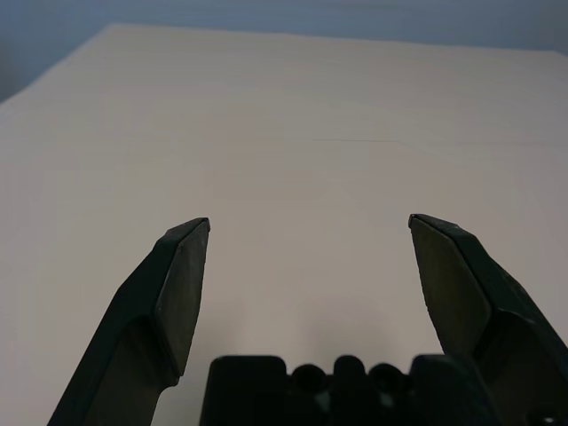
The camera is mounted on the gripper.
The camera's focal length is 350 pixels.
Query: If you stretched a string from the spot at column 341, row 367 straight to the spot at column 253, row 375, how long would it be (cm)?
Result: 1.6 cm.
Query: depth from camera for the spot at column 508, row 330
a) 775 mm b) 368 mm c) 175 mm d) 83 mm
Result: d
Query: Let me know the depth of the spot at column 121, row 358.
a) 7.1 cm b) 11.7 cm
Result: a
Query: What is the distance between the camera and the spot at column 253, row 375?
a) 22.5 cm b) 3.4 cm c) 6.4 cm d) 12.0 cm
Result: c
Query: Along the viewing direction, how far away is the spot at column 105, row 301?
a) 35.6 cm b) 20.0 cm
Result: b
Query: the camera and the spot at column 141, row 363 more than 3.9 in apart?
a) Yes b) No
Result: b
